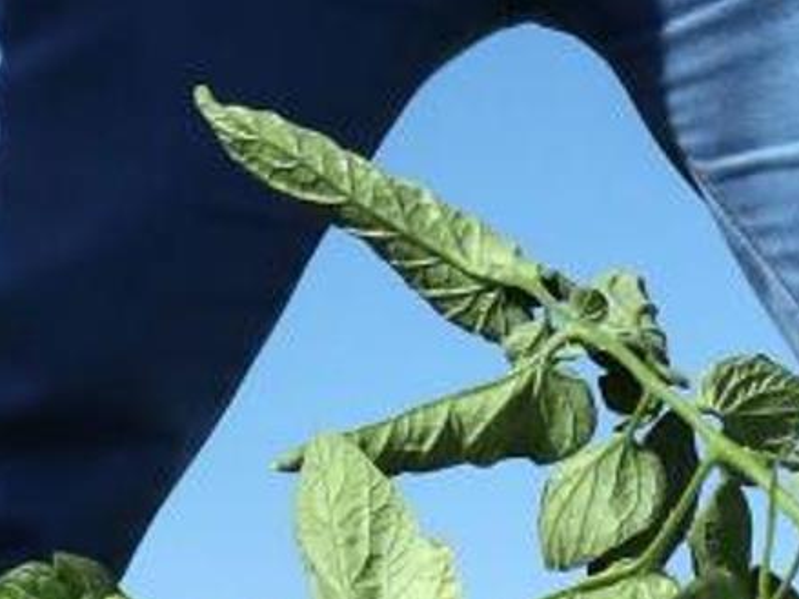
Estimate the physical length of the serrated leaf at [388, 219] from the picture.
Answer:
0.11 m
